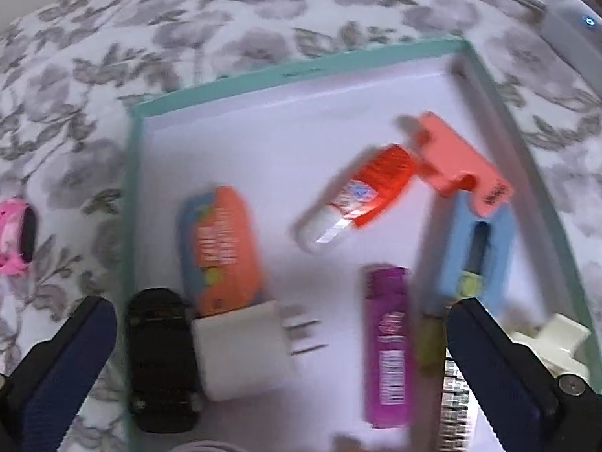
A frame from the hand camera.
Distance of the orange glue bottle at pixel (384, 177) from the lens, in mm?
206 mm
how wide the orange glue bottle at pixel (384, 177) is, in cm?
2.3 cm
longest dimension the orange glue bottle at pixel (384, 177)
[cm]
7.6 cm
